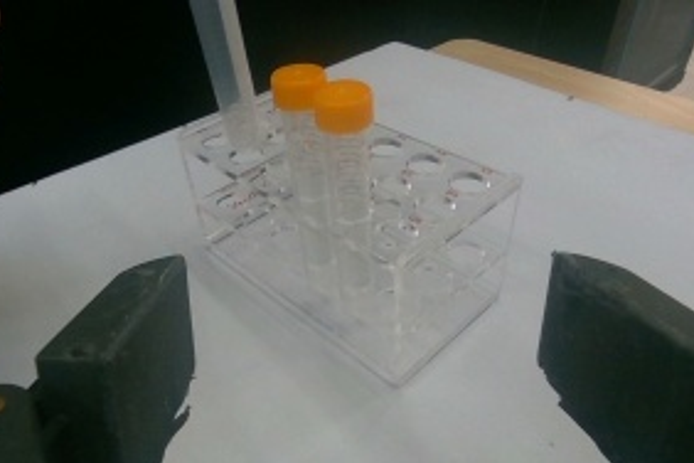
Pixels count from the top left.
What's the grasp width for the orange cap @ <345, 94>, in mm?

about 19 mm

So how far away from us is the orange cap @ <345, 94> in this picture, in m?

about 0.184 m

